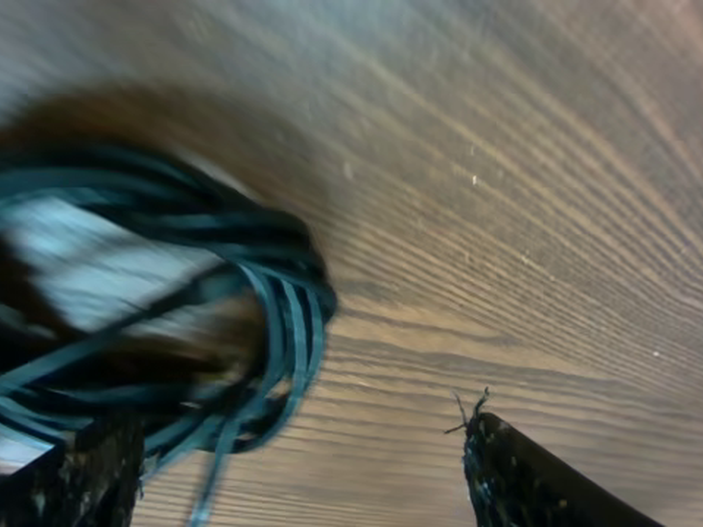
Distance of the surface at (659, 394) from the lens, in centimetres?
26.7
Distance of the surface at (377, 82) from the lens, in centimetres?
12.8
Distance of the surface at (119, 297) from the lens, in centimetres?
13.9
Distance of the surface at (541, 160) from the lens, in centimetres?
15.9
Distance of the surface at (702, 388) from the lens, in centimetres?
27.7
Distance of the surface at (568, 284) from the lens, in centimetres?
19.6
